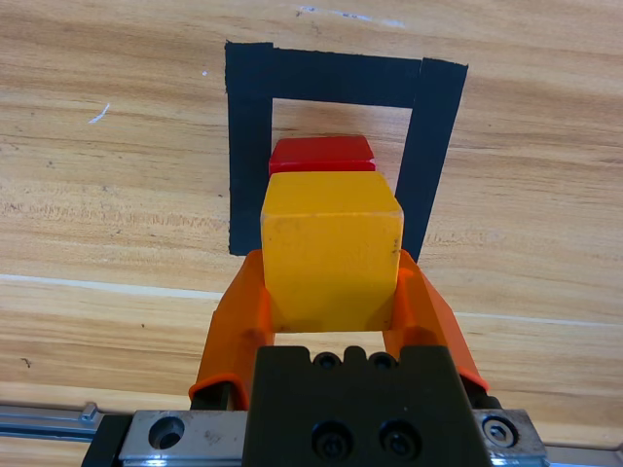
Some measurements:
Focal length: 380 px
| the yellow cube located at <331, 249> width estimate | 4 centimeters |
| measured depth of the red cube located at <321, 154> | 15 centimeters |
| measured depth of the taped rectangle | 18 centimeters |
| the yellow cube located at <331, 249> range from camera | 11 centimeters |
